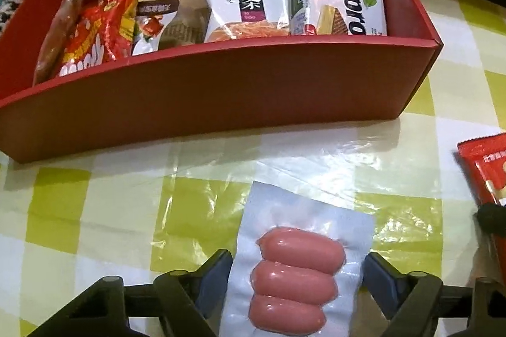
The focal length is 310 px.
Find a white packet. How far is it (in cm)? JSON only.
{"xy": [272, 206], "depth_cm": 15.2}
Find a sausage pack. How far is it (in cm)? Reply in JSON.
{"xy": [295, 275], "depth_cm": 14.0}
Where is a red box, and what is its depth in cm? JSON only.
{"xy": [293, 79], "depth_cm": 14.1}
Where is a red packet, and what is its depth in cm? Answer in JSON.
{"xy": [502, 175], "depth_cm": 16.6}
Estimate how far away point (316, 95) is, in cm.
15.7
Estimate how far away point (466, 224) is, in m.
0.171
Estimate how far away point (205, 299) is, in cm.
11.0
